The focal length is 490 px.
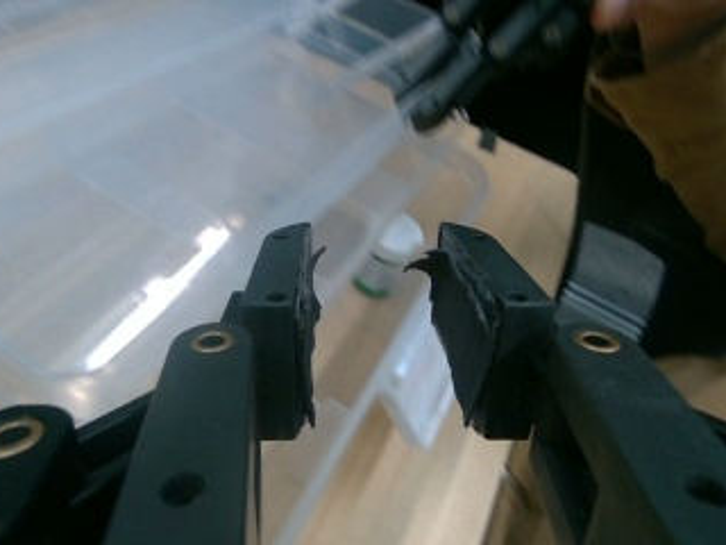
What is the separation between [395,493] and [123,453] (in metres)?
0.25

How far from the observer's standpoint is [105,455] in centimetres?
6.5

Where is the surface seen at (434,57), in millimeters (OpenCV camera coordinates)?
(33, -100, 230)

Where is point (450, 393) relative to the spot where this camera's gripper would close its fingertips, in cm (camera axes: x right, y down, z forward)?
(4.9, 7.2, 17.0)

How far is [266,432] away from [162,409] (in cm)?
2.8

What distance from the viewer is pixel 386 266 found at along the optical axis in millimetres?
369

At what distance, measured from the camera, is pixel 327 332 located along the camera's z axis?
0.35 meters

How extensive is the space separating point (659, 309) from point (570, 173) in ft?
0.62

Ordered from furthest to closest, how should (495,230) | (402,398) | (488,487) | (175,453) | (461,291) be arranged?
(495,230), (488,487), (402,398), (461,291), (175,453)

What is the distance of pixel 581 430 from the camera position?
64 millimetres

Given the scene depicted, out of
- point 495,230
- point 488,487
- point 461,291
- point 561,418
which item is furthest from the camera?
point 495,230

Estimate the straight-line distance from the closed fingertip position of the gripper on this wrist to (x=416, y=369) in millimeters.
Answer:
157

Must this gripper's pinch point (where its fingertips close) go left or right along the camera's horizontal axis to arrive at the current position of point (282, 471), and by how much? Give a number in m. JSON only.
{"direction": "left", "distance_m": 0.046}

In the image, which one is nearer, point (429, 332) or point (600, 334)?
point (600, 334)

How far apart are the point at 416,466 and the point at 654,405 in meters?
0.26

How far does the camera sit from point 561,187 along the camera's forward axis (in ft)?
1.77

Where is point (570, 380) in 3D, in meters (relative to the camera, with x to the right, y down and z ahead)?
(0.028, 0.015, 0.069)

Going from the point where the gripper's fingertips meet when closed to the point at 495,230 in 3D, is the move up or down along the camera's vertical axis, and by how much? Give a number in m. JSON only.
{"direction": "up", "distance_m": 0.035}

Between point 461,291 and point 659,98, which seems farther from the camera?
point 659,98

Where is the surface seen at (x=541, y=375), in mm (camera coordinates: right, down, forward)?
(28, 17, 80)

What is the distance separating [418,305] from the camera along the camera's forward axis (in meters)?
0.26

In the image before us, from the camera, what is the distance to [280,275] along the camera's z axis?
0.291 ft

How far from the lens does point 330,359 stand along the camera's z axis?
13.21 inches

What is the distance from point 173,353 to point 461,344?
53mm

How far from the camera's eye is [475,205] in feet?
1.59

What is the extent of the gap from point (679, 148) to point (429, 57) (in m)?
0.21

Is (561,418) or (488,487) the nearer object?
(561,418)
